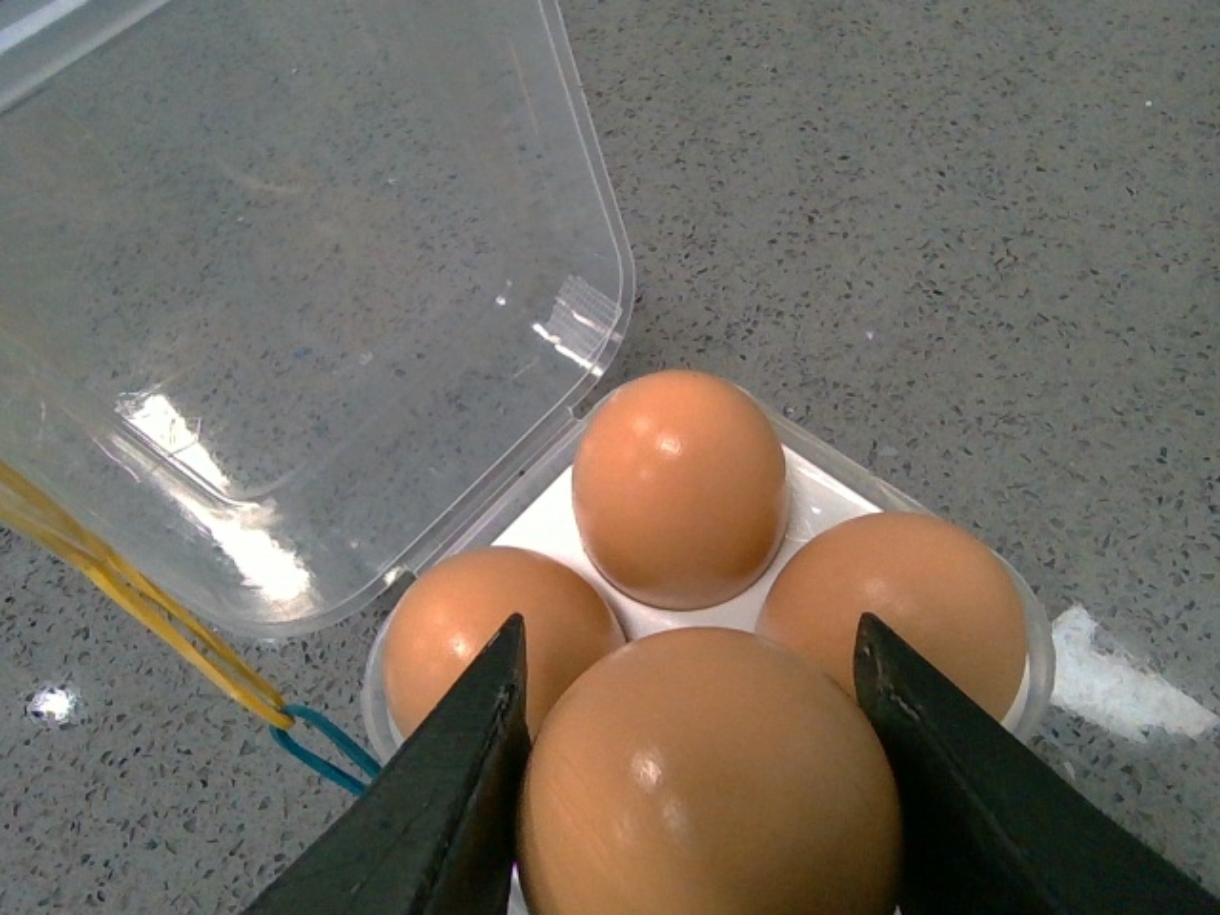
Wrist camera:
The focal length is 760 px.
The breadth of the top egg @ (679, 487) is about 3.9 cm.
The estimated depth of the top egg @ (679, 487) from the camera is 13.1 cm.
